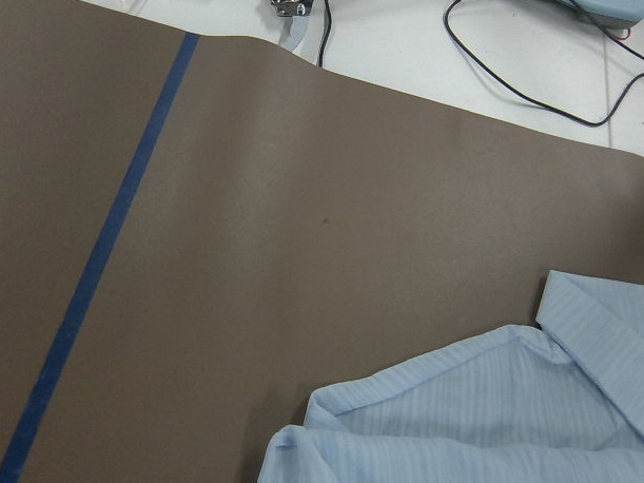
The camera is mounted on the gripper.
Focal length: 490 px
Depth estimate for pixel (x=333, y=163), please.
[A] 32.5 cm
[B] 22.6 cm
[C] 15.7 cm
Answer: [A]
Determine whether pixel (x=480, y=76) or pixel (x=362, y=92) is closer to the camera.
[A] pixel (x=480, y=76)
[B] pixel (x=362, y=92)
Answer: [B]
How far does pixel (x=140, y=7) lie from the point of view of this shot?
[A] 115.3 cm
[B] 74.2 cm
[C] 47.8 cm
Answer: [C]
Depth reading at pixel (x=20, y=51)?
[A] 46.6 cm
[B] 31.6 cm
[C] 68.7 cm
[D] 101.3 cm
Answer: [B]
distance from camera to pixel (x=200, y=470)?
[A] 24.3 cm
[B] 108.1 cm
[C] 39.9 cm
[D] 65.7 cm
Answer: [A]
Distance from camera to pixel (x=513, y=93): does it exceed 100 cm?
[A] No
[B] Yes
Answer: [A]
Find the distance between pixel (x=333, y=163) and pixel (x=480, y=76).
[A] 4.6 cm
[B] 15.6 cm
[C] 8.4 cm
[D] 28.8 cm
Answer: [D]
What is the direct line distance between pixel (x=20, y=51) and pixel (x=513, y=93)?
[A] 45.4 cm
[B] 22.9 cm
[C] 11.5 cm
Answer: [A]
